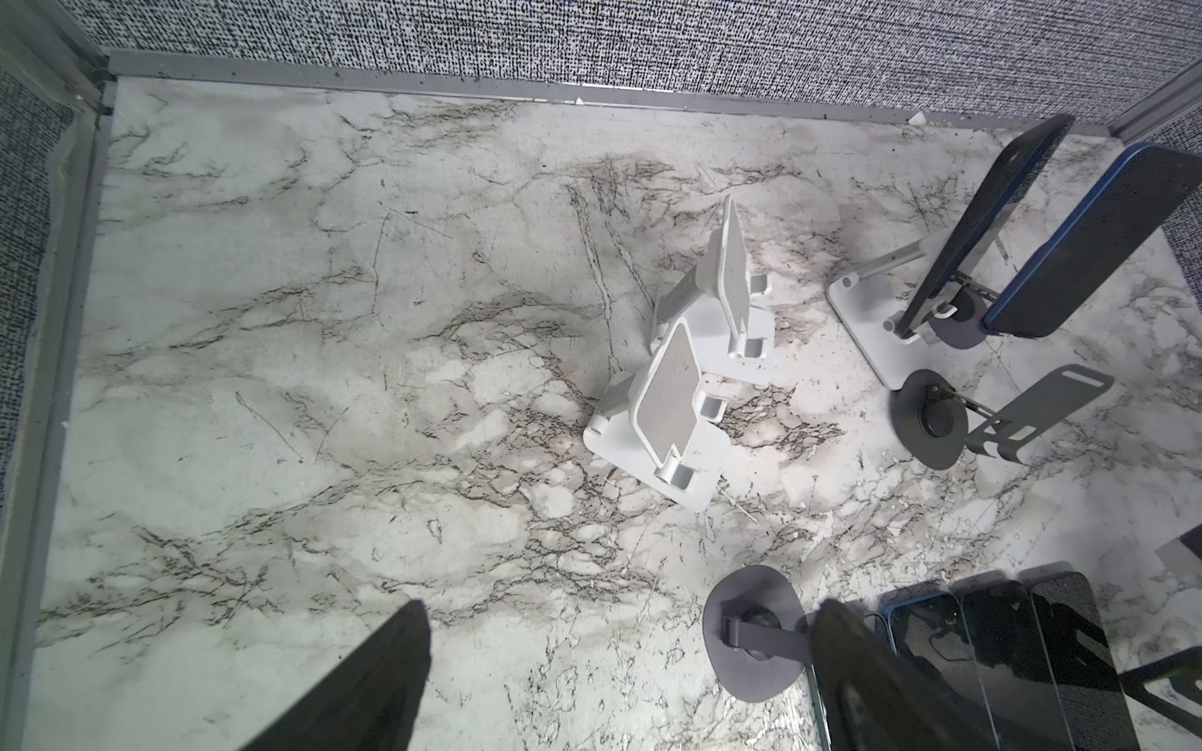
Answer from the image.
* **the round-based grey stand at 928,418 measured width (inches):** 3.1
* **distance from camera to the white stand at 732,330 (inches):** 11.1
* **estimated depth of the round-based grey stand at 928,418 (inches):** 15.0
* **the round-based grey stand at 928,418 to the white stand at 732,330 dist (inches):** 9.3
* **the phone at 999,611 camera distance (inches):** 13.9
